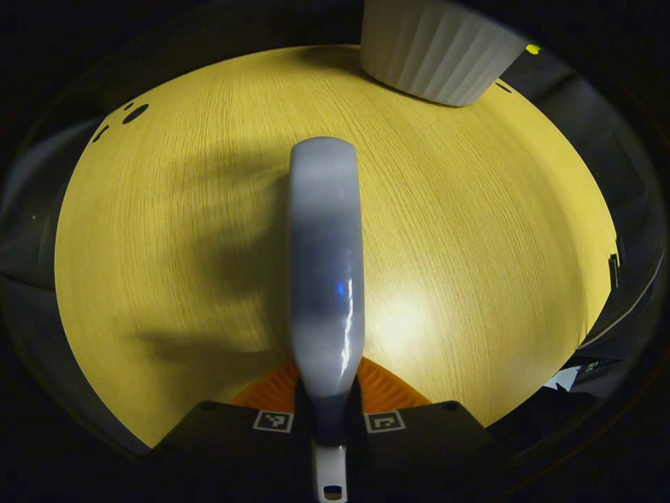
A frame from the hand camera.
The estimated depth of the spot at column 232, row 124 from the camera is 17.3 cm.
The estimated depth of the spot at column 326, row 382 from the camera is 9.4 cm.
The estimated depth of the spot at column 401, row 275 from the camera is 16.2 cm.
